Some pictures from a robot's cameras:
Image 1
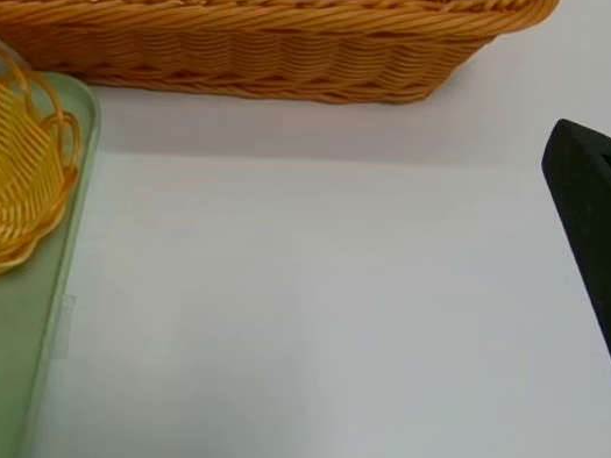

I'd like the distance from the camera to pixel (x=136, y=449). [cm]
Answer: 29.4 centimetres
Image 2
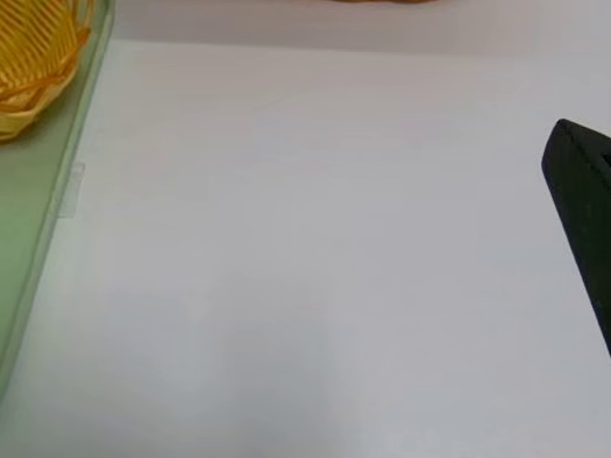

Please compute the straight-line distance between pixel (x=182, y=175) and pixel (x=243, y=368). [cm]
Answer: 9.6 centimetres
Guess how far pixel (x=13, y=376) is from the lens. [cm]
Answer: 26.8 centimetres
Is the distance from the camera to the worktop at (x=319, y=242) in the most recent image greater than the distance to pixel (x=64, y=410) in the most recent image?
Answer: yes
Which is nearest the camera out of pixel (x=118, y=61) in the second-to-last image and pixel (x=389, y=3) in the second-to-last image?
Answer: pixel (x=389, y=3) in the second-to-last image
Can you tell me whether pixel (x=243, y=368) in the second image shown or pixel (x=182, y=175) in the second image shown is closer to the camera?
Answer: pixel (x=243, y=368) in the second image shown
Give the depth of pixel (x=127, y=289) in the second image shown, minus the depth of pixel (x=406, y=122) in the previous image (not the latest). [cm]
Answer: -11.2 centimetres
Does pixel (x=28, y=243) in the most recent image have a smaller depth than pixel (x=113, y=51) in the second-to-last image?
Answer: yes
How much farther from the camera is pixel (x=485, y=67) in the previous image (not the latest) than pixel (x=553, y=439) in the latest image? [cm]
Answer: 15.9 centimetres
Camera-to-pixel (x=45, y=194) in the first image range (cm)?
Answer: 32.1 centimetres
